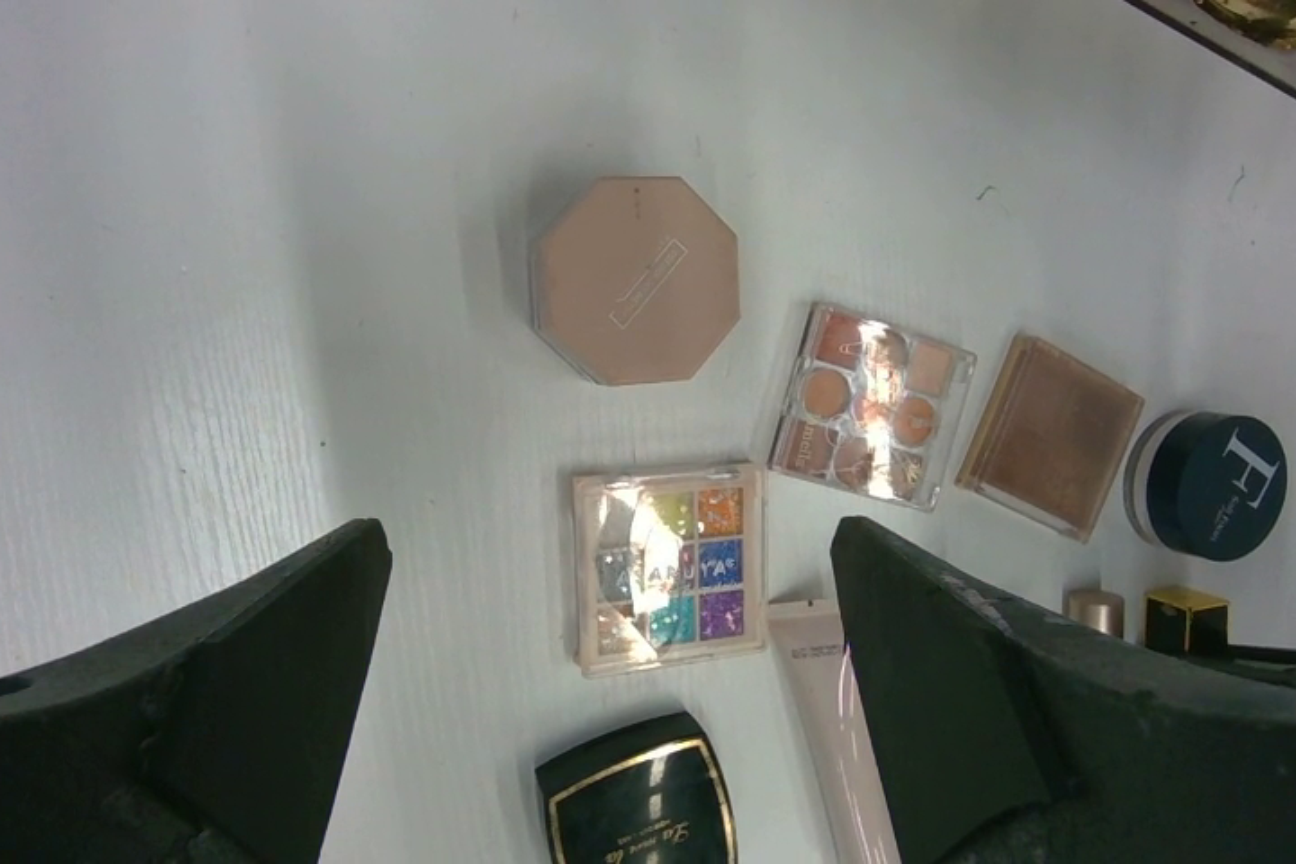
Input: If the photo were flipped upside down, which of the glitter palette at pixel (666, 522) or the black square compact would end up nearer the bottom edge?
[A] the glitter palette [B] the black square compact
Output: A
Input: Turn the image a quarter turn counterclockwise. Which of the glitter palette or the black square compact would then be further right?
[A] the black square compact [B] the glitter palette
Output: A
